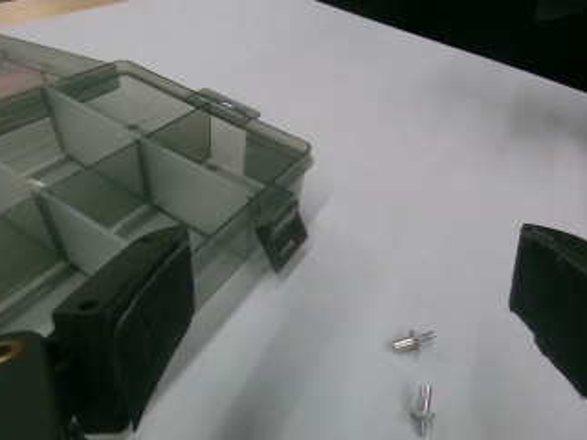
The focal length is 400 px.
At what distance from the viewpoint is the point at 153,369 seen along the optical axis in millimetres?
76

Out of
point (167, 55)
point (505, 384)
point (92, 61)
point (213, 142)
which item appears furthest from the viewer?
point (167, 55)

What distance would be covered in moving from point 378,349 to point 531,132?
0.882 ft

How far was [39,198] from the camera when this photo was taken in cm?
15.0

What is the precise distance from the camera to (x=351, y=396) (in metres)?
0.15

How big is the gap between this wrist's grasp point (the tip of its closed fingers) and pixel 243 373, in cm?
7.4

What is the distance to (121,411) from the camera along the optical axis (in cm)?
6.6

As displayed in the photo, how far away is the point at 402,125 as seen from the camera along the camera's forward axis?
1.006ft

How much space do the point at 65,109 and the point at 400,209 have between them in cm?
18.7

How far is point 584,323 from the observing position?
71 millimetres

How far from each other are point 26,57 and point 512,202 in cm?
34.3

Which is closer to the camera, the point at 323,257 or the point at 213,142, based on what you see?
the point at 323,257

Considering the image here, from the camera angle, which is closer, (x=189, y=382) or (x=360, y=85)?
(x=189, y=382)

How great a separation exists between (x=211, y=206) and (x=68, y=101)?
3.49 inches

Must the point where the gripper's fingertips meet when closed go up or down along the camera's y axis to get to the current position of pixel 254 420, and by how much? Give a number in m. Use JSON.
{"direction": "down", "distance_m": 0.064}

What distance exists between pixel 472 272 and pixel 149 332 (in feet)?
0.59

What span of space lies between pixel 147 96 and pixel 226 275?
0.409 ft

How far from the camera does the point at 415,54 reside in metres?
0.42

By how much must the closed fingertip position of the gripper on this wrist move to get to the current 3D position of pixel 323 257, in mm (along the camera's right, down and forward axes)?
(1, 11, 88)

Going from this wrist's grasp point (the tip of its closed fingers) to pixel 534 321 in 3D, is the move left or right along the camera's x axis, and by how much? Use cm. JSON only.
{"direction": "right", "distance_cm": 3.8}

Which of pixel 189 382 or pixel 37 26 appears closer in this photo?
pixel 189 382

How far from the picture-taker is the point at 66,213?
0.482ft

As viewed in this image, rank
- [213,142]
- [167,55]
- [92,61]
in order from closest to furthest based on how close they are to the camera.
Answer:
[213,142], [92,61], [167,55]

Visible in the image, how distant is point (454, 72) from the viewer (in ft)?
1.31

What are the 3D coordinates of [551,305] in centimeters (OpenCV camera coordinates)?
(5.3, 1.8, 7.9)

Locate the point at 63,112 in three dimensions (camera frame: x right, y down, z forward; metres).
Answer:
(-0.115, -0.054, 0.203)

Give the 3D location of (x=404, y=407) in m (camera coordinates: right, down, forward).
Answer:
(0.043, 0.073, 0.152)
